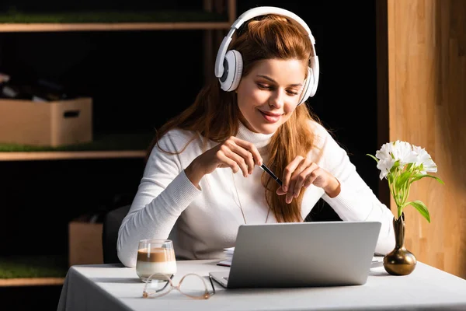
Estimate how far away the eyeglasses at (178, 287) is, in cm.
304.1
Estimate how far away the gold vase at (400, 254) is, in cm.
322.1
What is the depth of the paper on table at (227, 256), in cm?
339.9
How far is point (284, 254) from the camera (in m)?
3.03
